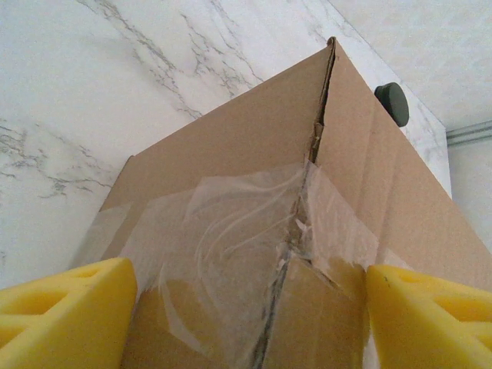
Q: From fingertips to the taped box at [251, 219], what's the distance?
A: 0.023 m
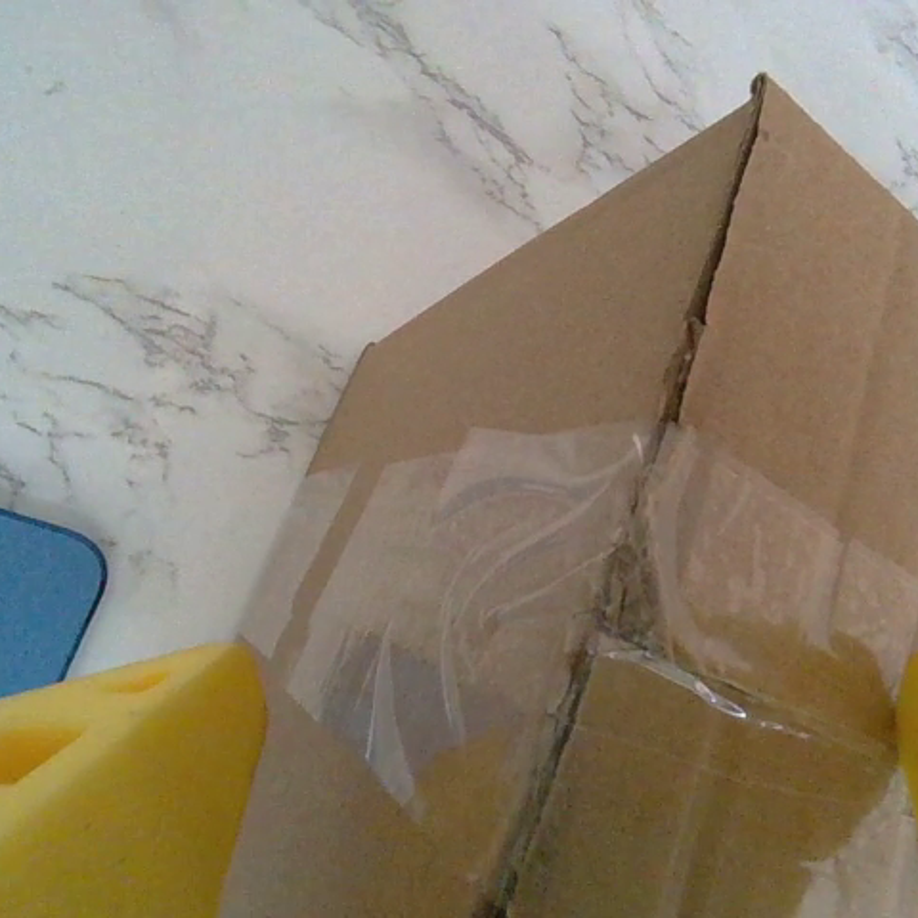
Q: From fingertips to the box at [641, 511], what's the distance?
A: 0.033 m
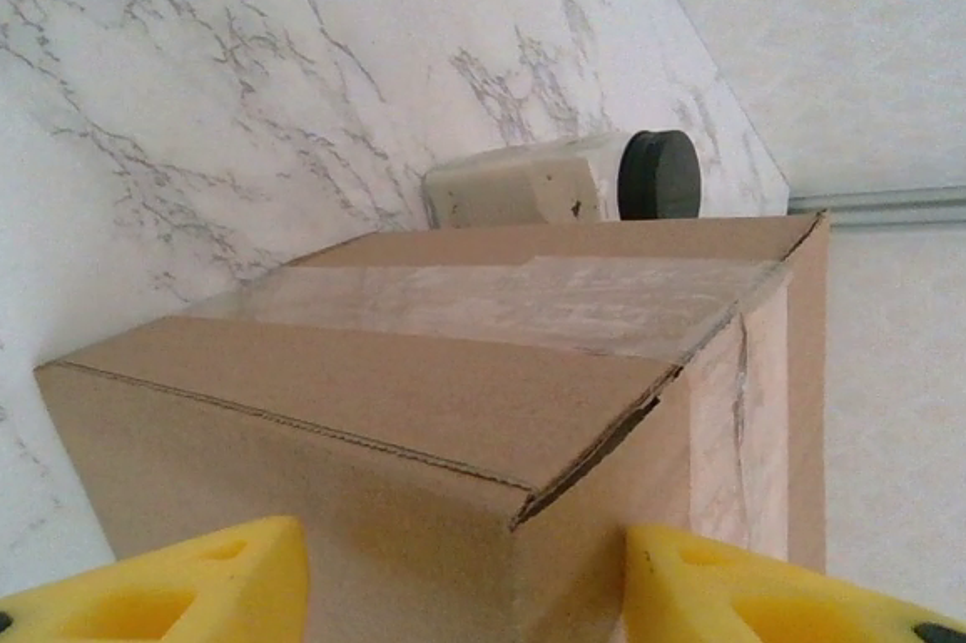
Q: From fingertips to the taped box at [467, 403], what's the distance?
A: 0.022 m
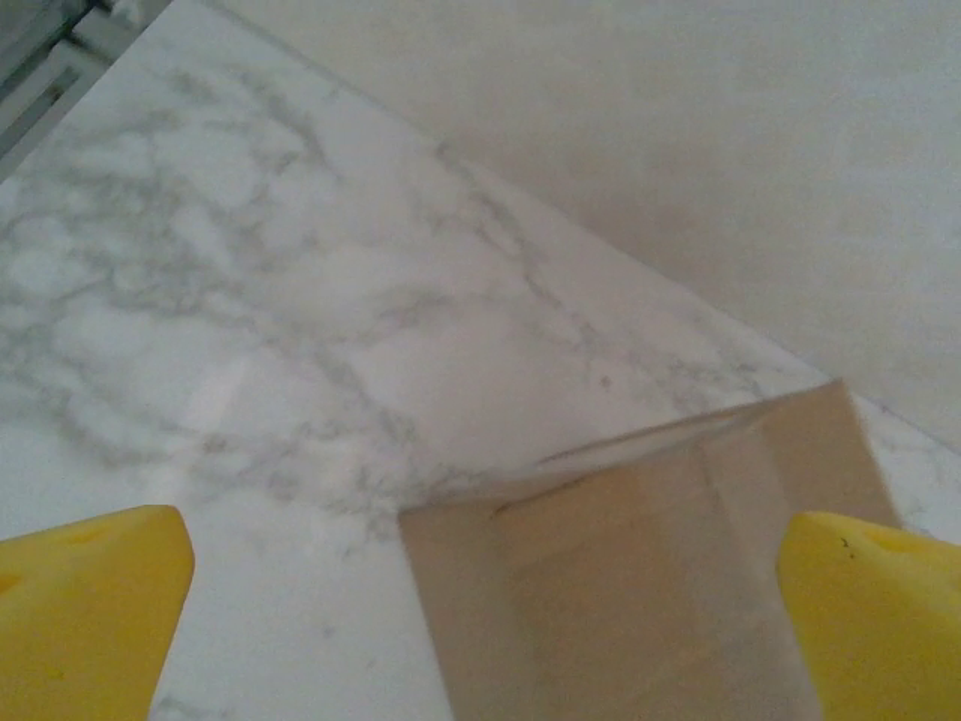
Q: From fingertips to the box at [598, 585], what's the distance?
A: 0.073 m
